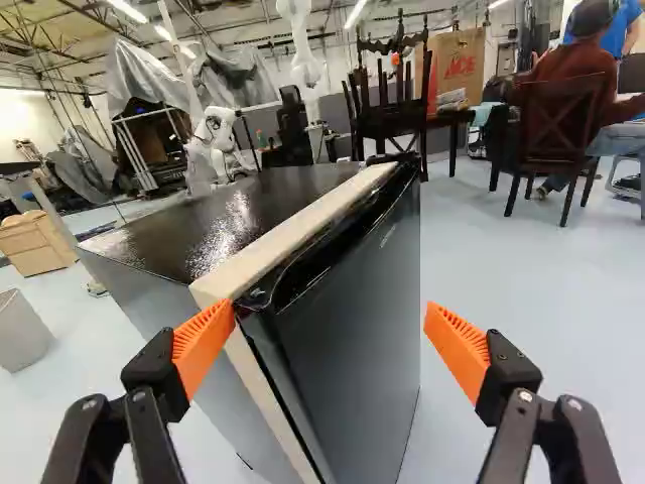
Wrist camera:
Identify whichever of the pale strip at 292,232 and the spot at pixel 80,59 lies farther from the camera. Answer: The spot at pixel 80,59.
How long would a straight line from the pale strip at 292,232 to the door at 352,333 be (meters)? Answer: Approximately 0.142 meters.
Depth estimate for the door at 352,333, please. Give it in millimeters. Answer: Approximately 295 millimeters.
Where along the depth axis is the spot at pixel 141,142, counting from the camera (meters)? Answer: Approximately 4.600 meters.
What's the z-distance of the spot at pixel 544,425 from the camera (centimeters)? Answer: Approximately 9.8 centimeters.
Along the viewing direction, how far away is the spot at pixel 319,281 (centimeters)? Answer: Approximately 21.8 centimeters.
